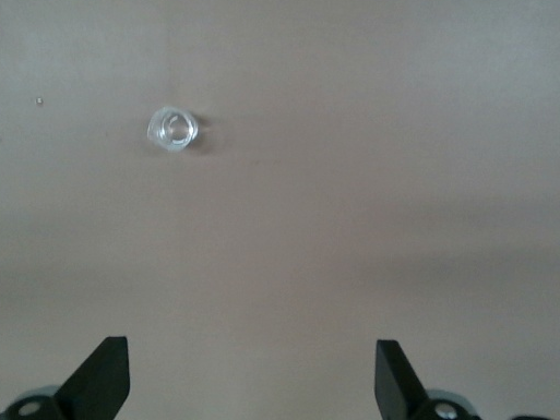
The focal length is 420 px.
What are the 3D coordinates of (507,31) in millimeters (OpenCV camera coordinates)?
(276, -218, 500)

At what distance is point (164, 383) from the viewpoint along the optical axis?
0.611 metres

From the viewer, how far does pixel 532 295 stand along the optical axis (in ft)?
1.889

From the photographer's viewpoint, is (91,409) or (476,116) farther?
(476,116)

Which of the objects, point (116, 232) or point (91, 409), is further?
point (116, 232)

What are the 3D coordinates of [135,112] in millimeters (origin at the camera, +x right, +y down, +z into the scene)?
(-181, -122, 525)

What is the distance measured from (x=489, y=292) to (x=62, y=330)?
592 mm

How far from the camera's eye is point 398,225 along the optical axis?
0.555 m

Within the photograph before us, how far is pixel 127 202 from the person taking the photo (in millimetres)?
552

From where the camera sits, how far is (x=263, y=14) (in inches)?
19.60

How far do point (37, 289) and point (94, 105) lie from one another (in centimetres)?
26.6

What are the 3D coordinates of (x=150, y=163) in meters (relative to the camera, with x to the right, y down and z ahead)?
(-0.166, -0.060, 0.539)

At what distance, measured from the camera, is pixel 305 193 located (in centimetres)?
54.7

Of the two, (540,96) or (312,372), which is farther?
(312,372)

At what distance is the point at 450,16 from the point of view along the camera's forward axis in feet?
1.630

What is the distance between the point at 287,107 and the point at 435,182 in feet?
0.699

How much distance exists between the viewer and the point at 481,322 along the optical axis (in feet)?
1.921

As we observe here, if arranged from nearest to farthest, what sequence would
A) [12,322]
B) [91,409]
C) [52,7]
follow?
[91,409], [52,7], [12,322]

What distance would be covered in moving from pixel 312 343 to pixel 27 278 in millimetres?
400

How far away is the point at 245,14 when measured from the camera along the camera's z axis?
1.634 ft

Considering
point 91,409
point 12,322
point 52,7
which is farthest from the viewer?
point 12,322

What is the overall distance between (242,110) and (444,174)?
0.271m

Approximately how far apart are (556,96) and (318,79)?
300 mm
